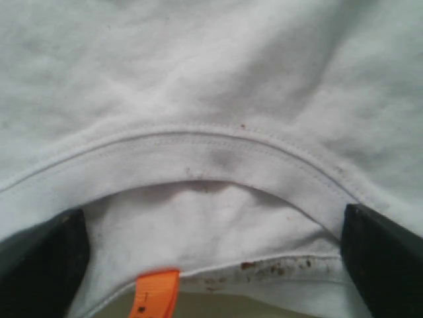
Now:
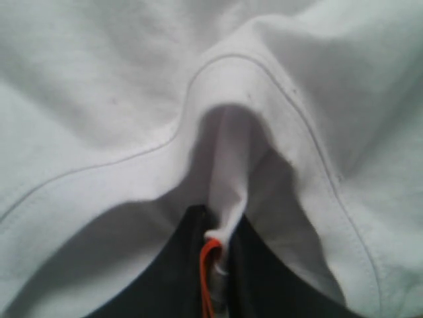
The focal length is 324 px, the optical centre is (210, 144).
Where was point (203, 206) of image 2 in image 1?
moved
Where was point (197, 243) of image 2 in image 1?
on the gripper
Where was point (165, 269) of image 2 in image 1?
on the gripper
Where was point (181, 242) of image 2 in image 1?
on the gripper
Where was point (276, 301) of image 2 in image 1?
on the gripper
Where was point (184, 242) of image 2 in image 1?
on the gripper
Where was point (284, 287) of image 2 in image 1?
on the gripper
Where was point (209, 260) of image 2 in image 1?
on the gripper
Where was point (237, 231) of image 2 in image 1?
on the gripper
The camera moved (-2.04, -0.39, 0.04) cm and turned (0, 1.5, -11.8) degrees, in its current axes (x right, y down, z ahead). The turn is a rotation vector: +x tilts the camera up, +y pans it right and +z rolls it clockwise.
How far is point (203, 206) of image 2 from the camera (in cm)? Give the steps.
In image 1: it moved, so can't triangulate
Depth ≈ 11.6 cm
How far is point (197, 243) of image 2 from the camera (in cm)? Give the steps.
In image 1: it moves with the camera, so can't triangulate
Depth ≈ 8.9 cm
